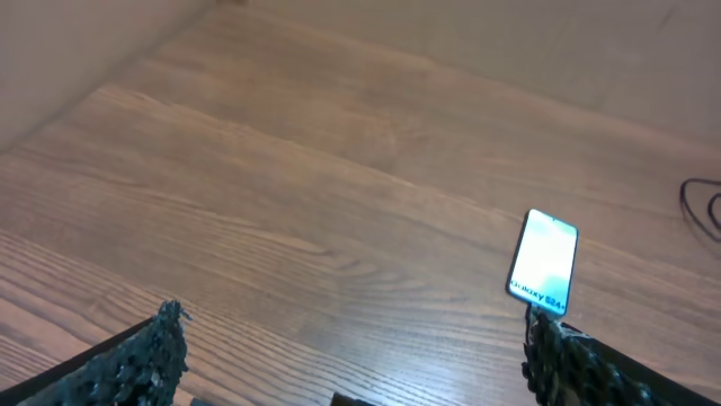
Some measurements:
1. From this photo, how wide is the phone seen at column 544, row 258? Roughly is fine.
8cm.
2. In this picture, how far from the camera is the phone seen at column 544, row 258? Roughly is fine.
50cm.
